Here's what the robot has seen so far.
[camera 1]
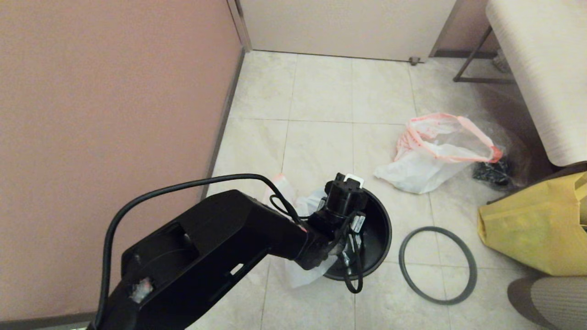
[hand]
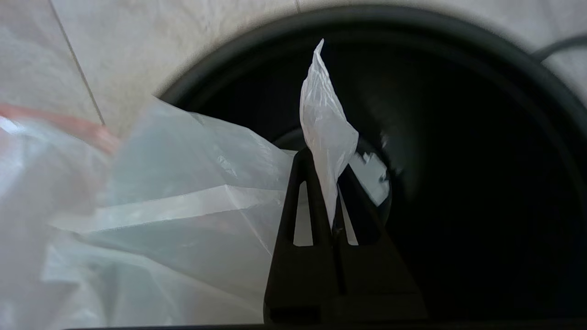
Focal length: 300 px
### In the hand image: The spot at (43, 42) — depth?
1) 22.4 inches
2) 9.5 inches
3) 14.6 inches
3)

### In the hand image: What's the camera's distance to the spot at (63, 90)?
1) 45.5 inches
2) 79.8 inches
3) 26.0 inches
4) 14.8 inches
4)

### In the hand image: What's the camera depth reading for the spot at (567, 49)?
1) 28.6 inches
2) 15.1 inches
2)

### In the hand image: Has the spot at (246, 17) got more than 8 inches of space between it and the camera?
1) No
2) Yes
2)

